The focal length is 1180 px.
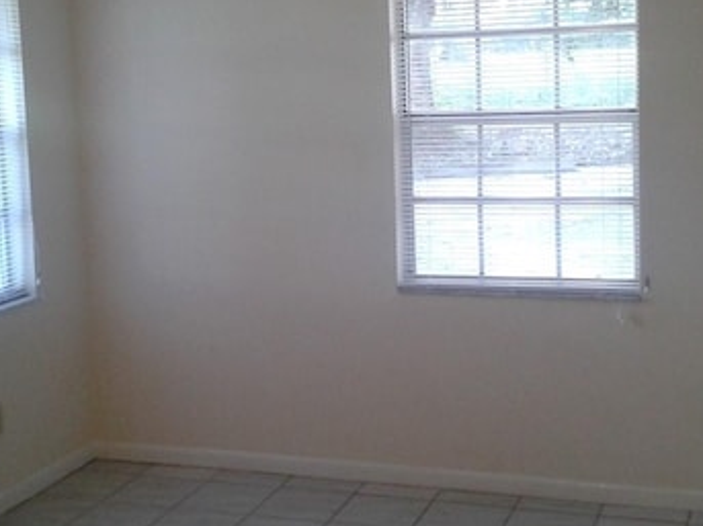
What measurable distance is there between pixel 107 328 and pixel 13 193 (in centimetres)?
79

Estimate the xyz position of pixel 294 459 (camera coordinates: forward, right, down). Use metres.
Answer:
(4.87, -0.23, 0.80)

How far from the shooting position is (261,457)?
4917 millimetres

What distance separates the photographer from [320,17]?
4.53 metres

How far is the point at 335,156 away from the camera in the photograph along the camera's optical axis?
15.1 ft

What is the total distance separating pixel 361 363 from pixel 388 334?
167mm

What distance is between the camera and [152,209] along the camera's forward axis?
16.1 feet

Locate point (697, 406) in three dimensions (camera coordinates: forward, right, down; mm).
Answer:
(4313, 1242, 512)

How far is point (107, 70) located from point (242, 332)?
4.00ft

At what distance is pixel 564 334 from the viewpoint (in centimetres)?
442

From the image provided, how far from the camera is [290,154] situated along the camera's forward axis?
4658 millimetres

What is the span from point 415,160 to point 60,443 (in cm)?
188

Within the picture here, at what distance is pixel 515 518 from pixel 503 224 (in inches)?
42.4

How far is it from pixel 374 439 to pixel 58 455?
1.31 metres

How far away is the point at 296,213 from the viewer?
15.4 feet

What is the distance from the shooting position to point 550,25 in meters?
4.29

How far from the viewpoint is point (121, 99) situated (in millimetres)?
4847

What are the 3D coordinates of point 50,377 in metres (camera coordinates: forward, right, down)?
(4.81, -1.22, 0.46)
